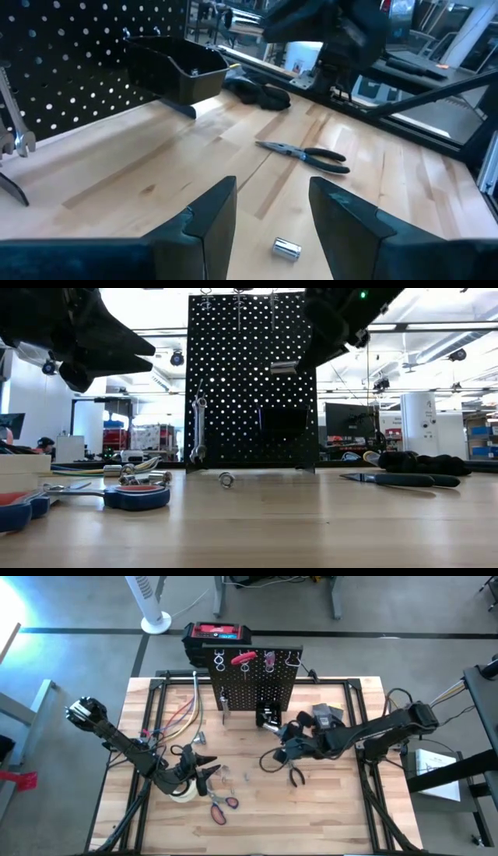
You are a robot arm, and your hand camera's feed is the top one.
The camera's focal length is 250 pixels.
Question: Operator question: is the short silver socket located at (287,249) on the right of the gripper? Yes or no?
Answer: yes

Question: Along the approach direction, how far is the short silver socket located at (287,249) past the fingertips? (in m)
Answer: Around 0.108 m forward.

